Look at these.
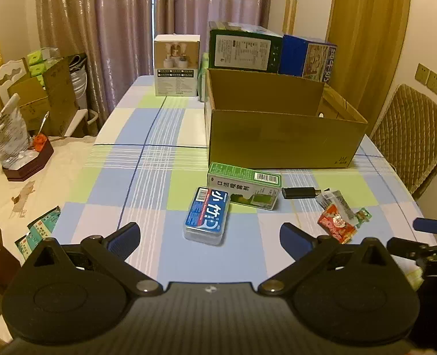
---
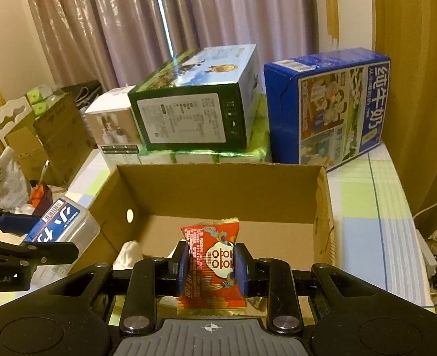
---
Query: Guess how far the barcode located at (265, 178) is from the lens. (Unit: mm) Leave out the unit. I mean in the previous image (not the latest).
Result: 325
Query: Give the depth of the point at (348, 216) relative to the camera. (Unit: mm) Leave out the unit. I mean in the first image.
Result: 321
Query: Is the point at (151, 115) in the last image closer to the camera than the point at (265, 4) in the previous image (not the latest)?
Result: Yes
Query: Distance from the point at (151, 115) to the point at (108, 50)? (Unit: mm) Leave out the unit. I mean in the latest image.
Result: 1295
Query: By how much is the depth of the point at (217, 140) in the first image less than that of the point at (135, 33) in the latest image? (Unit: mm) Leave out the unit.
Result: 944
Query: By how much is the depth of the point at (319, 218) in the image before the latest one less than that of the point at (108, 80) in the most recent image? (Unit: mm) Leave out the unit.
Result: 1125
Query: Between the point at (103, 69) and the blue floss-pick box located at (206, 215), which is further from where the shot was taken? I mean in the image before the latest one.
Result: point at (103, 69)
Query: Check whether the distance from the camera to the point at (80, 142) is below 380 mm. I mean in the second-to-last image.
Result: No
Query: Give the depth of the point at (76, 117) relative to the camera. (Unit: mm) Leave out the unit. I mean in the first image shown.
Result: 1124
